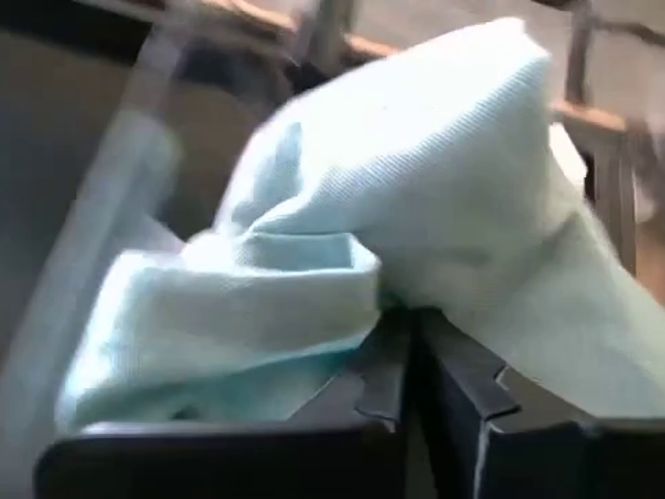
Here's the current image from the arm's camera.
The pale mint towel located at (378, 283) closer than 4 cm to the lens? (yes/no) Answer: no
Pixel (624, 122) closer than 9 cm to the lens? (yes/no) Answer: no
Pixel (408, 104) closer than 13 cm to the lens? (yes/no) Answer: yes
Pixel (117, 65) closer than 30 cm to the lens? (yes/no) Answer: yes
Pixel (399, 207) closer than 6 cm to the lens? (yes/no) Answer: no
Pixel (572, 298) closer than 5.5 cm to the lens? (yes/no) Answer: no
